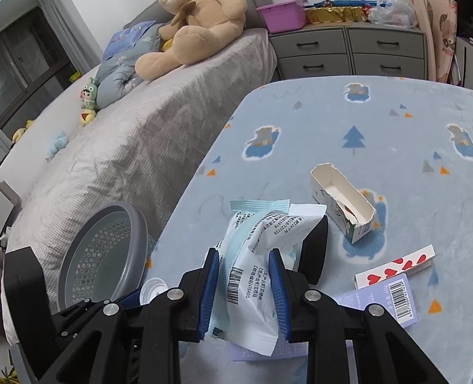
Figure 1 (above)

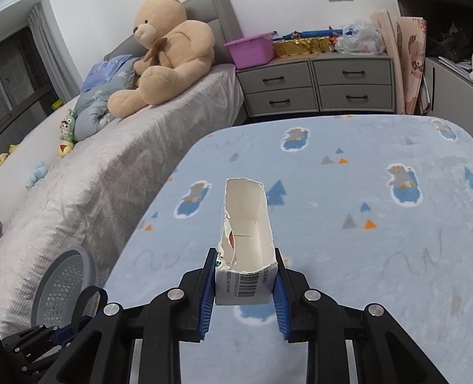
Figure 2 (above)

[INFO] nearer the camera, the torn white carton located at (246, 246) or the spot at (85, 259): the torn white carton located at (246, 246)
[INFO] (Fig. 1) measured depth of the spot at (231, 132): 40 cm
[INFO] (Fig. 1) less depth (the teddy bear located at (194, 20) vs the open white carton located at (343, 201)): the open white carton
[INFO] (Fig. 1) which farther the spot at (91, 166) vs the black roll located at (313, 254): the spot at (91, 166)
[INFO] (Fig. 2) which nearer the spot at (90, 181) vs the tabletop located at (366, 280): the tabletop located at (366, 280)
